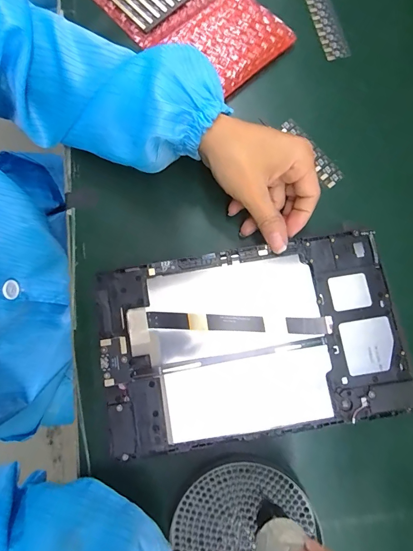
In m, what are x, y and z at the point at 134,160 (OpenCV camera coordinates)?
(-0.062, -0.099, 0.283)

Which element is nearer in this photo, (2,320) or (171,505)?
(171,505)

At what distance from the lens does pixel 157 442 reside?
0.834ft

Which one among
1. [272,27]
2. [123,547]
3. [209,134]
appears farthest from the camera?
[272,27]

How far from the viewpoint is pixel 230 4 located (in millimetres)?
339

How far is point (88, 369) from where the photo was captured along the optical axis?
289mm

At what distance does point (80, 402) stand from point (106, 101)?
250mm

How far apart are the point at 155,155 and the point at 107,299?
0.126 metres

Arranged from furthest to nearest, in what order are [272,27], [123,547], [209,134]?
[272,27] → [209,134] → [123,547]

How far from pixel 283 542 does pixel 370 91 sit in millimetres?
387

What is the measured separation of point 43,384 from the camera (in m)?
0.369

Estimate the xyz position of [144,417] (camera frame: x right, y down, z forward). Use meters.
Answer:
(-0.048, 0.110, 0.257)

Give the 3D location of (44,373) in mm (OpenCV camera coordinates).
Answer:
(-183, 110, 372)

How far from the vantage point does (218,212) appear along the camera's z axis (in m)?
0.309

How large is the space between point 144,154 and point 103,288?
0.116 meters

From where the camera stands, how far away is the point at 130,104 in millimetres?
250

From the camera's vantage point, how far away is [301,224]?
28.2 cm

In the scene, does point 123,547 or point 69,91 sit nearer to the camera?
point 123,547

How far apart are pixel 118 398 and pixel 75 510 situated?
0.253 ft

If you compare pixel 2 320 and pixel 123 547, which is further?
pixel 2 320

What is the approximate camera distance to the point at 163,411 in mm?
259

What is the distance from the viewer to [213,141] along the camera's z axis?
25.2cm

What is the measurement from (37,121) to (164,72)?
14.3 centimetres
